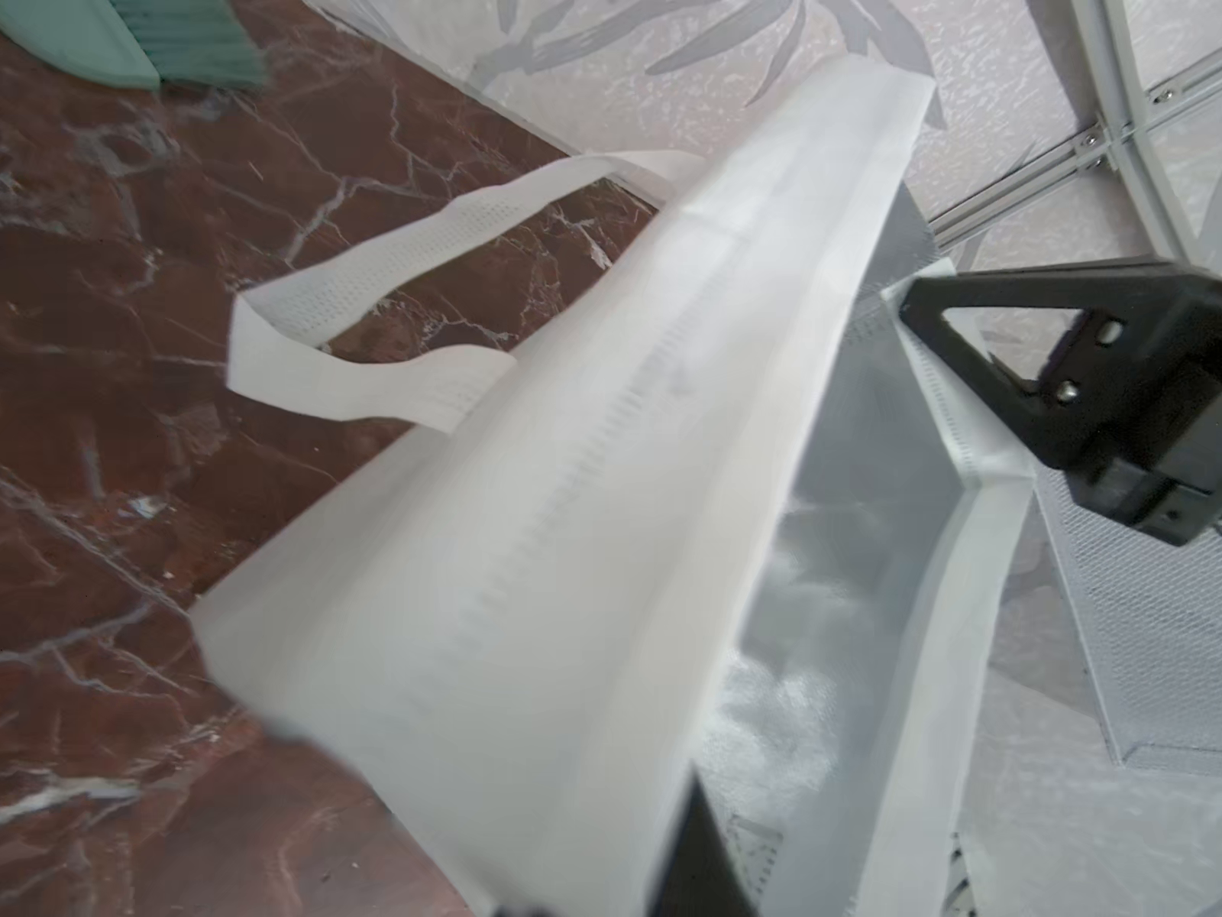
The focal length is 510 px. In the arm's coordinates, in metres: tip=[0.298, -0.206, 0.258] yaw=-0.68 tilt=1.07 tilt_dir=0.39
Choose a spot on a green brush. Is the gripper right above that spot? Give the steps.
Green brush: at (122, 43)
Spot straight below the gripper: (309, 714)
Offset right in the picture ~ -0.167 m
Offset up in the picture ~ 0.321 m
Picture right, in the arm's axes = (cos(yaw), sin(yaw)) = (cos(-0.68), sin(-0.68)) = (0.778, -0.629)
Picture up, in the arm's axes = (-sin(yaw), cos(yaw)) = (0.629, 0.778)
Move = offset right * picture right + offset up * picture up = -0.167 * (0.778, -0.629) + 0.321 * (0.629, 0.778) = (0.072, 0.355) m
Target = tip + move = (0.298, -0.206) + (0.072, 0.355) = (0.370, 0.149) m
Length of the move = sqrt(0.072**2 + 0.355**2) = 0.362 m
Lined up (within 0.02 m)? 0.362 >= 0.02, so no
